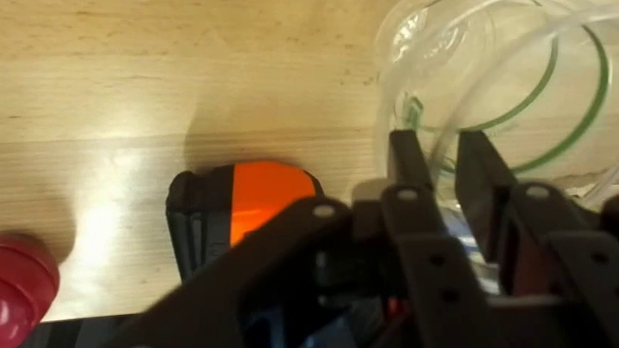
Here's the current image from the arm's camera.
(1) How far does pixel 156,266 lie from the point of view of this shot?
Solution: approx. 29.8 centimetres
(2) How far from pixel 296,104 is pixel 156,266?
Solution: approx. 11.6 centimetres
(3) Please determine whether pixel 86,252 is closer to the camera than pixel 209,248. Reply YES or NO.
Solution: NO
